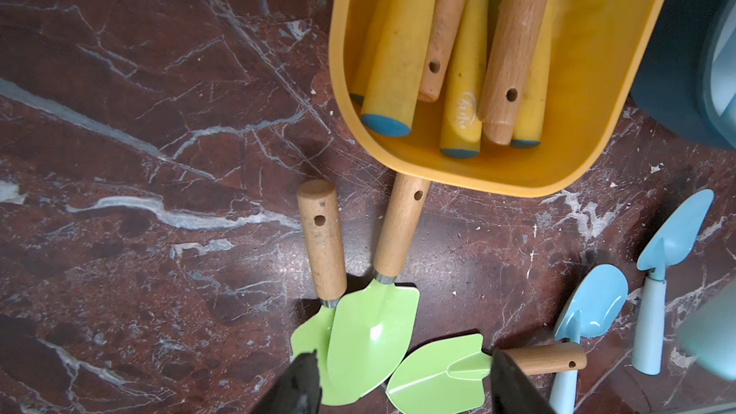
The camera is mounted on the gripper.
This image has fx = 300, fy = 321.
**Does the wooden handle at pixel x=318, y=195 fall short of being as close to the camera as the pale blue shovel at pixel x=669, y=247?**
no

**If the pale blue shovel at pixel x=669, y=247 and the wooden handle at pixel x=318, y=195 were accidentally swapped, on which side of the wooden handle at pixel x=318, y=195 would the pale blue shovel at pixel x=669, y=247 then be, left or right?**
left

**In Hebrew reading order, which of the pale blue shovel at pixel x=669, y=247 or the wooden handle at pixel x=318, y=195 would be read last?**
the wooden handle

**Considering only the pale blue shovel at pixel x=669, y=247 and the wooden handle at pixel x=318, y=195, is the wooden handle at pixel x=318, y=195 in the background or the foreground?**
the foreground

